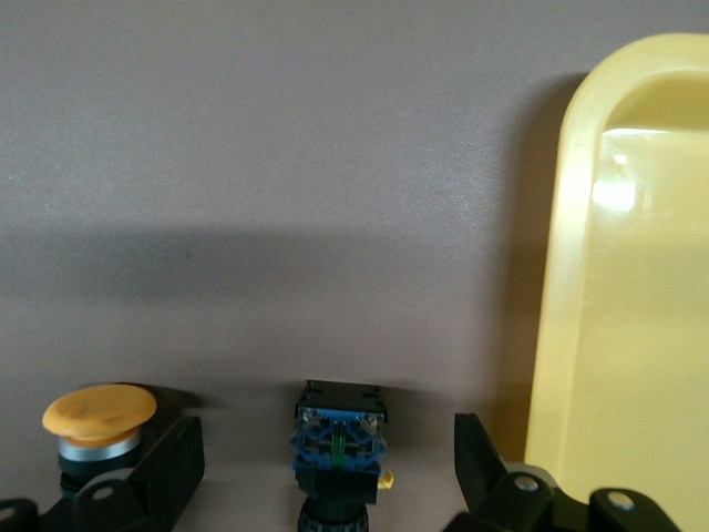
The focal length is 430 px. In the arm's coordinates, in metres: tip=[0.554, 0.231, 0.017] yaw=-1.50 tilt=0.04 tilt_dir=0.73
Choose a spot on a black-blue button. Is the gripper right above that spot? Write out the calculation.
Black-blue button: pixel (338, 438)
Going straight down, the gripper lands at: (328, 423)
Error right in the image ≈ 0.004 m
Error up in the image ≈ -0.004 m
Image right, in the arm's axes = (cos(yaw), sin(yaw)) = (cos(-1.50), sin(-1.50)) = (0.071, -0.997)
Image up, in the arm's axes = (-sin(yaw), cos(yaw)) = (0.997, 0.071)
Move = error right × image right + error up × image up = 0.004 × (0.071, -0.997) + (-0.004) × (0.997, 0.071) = (-0.004, -0.004) m
Goal = tip + move = (0.554, 0.231) + (-0.004, -0.004) = (0.550, 0.227) m
Length of the move = √((-0.004)² + (-0.004)²) = 0.006 m
Lined up (within 0.02 m)? 0.006 < 0.02, so yes
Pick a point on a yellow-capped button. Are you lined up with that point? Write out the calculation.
Yellow-capped button: pixel (98, 413)
Going straight down, the gripper lands at: (328, 423)
Error right in the image ≈ -0.088 m
Error up in the image ≈ 0.005 m
Image right, in the arm's axes = (cos(yaw), sin(yaw)) = (cos(-1.50), sin(-1.50)) = (0.071, -0.997)
Image up, in the arm's axes = (-sin(yaw), cos(yaw)) = (0.997, 0.071)
Move = error right × image right + error up × image up = -0.088 × (0.071, -0.997) + 0.005 × (0.997, 0.071) = (-0.001, 0.088) m
Goal = tip + move = (0.554, 0.231) + (-0.001, 0.088) = (0.553, 0.319) m
Length of the move = √((-0.001)² + 0.088²) = 0.088 m
Lined up (within 0.02 m)? 0.088 ≥ 0.02, so no
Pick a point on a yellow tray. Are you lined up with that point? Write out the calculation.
Yellow tray: pixel (619, 333)
Going straight down, the gripper lands at: (328, 423)
Error right in the image ≈ 0.123 m
Error up in the image ≈ 0.027 m
Image right, in the arm's axes = (cos(yaw), sin(yaw)) = (cos(-1.50), sin(-1.50)) = (0.071, -0.997)
Image up, in the arm's axes = (-sin(yaw), cos(yaw)) = (0.997, 0.071)
Move = error right × image right + error up × image up = 0.123 × (0.071, -0.997) + 0.027 × (0.997, 0.071) = (0.036, -0.121) m
Goal = tip + move = (0.554, 0.231) + (0.036, -0.121) = (0.590, 0.110) m
Length of the move = √(0.036² + (-0.121)²) = 0.126 m
Lined up (within 0.02 m)? 0.126 ≥ 0.02, so no
